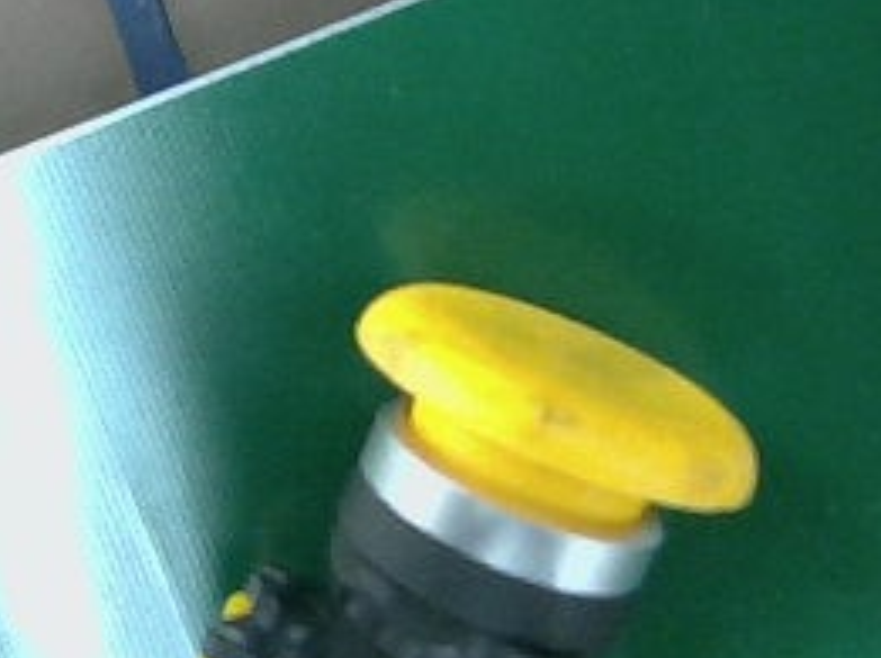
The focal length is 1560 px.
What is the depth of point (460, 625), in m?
0.148
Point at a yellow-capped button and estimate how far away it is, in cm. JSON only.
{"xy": [541, 413], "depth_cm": 14.8}
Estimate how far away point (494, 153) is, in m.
0.164
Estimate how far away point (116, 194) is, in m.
0.173
